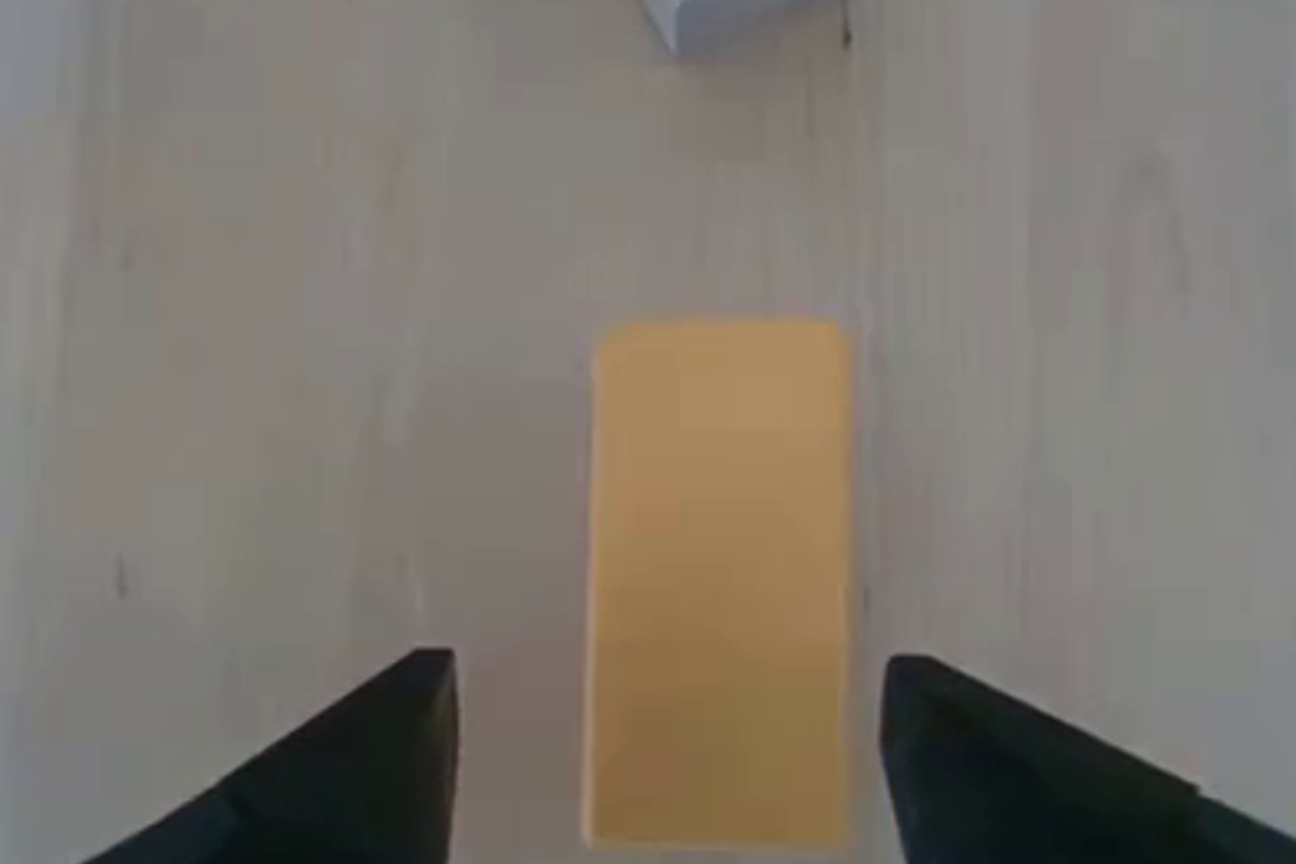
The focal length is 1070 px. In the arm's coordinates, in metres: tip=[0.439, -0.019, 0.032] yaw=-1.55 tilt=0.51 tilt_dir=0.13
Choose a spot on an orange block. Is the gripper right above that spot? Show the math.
Orange block: pixel (723, 394)
Going straight down, the gripper lands at: (670, 722)
Offset right in the image ≈ 0.007 m
Offset up in the image ≈ 0.037 m
Image right, in the arm's axes = (cos(yaw), sin(yaw)) = (cos(-1.55), sin(-1.55)) = (0.021, -1.000)
Image up, in the arm's axes = (-sin(yaw), cos(yaw)) = (1.000, 0.021)
Move = offset right × image right + offset up × image up = 0.007 × (0.021, -1.000) + 0.037 × (1.000, 0.021) = (0.037, -0.006) m
Target = tip + move = (0.439, -0.019) + (0.037, -0.006) = (0.476, -0.025) m
Distance to move = √(0.037² + (-0.006)²) = 0.037 m
Lined up (within 0.02 m)? 0.037 ≥ 0.02, so no
